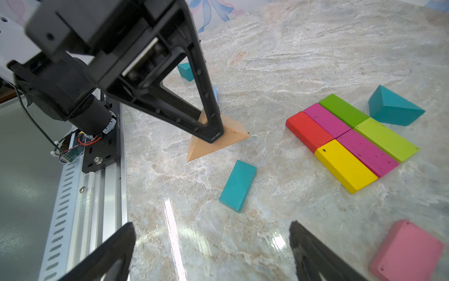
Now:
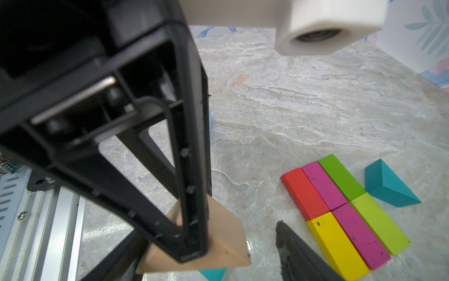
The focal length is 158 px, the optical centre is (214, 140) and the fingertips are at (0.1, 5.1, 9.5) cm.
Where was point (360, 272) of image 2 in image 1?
[368, 180]
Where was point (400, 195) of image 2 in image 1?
[403, 109]
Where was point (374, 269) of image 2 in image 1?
[382, 176]
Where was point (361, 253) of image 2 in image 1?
[368, 165]
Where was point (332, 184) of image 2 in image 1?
[334, 117]
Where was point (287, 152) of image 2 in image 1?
[289, 104]
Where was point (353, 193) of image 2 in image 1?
[356, 120]
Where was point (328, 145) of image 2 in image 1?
[329, 90]
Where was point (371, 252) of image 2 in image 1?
[379, 162]
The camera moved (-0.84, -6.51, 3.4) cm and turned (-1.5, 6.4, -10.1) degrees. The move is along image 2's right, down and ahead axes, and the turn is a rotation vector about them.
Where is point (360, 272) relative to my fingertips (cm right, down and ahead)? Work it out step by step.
Same point in image 1: (368, 180)
Lens distortion: small, but non-square pixels can throw off triangulation
Depth ≈ 16.9 cm
Right of the camera ≈ 15.7 cm
Down from the camera ≈ 13.2 cm
From the fingertips = (right, down, depth) − fingertips = (15.7, 13.2, 16.9) − (0.1, 5.1, 9.5) = (15.6, 8.1, 7.4) cm
Would closing now pinch that exact spot? no
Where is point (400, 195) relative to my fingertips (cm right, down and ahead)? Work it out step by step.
Same point in image 1: (403, 109)
Lens distortion: small, but non-square pixels can throw off triangulation
Depth ≈ 20.0 cm
Right of the camera ≈ 23.7 cm
Down from the camera ≈ 6.5 cm
From the fingertips = (right, down, depth) − fingertips = (23.7, 6.5, 20.0) − (0.1, 5.1, 9.5) = (23.6, 1.4, 10.5) cm
Would closing now pinch that exact spot? no
